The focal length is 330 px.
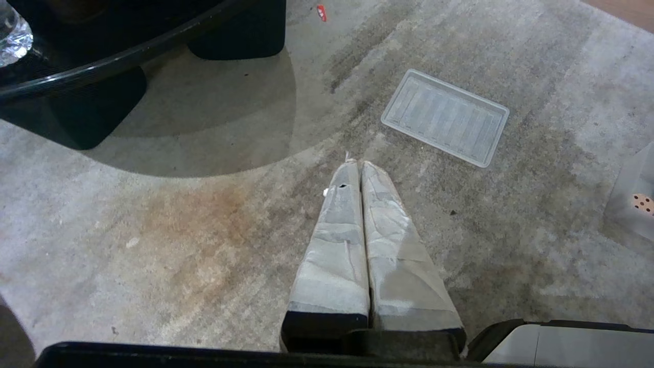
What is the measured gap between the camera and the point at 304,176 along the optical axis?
2.451 feet

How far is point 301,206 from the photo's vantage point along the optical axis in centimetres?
72.1

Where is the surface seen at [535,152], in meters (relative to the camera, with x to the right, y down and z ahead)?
(0.486, -0.085, 0.764)

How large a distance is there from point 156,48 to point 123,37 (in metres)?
0.03

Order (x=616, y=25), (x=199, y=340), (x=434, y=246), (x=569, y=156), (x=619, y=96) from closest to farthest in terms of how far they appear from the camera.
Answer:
(x=199, y=340) → (x=434, y=246) → (x=569, y=156) → (x=619, y=96) → (x=616, y=25)

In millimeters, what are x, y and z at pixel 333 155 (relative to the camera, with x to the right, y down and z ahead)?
(15, -78, 766)

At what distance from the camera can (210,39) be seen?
0.81m

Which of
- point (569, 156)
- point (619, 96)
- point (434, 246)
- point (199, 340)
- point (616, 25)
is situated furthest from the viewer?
point (616, 25)

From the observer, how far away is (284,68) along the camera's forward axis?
86.5 centimetres

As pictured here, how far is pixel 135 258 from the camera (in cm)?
68.4

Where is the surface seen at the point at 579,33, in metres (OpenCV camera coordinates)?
(0.695, -0.426, 0.903)

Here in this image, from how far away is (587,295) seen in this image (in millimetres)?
647

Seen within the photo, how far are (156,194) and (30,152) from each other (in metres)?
0.34

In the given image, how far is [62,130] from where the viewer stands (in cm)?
68.1

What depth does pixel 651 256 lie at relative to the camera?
2.212ft

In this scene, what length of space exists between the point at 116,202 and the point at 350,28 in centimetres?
73.8

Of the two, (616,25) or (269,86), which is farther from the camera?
(616,25)

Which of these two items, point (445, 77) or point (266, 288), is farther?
point (445, 77)

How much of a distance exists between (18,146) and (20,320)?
0.41 metres

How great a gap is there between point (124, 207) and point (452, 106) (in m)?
0.80

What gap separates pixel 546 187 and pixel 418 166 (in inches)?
11.20

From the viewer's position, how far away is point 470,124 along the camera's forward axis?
79.2 cm

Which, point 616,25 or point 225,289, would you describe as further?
point 616,25
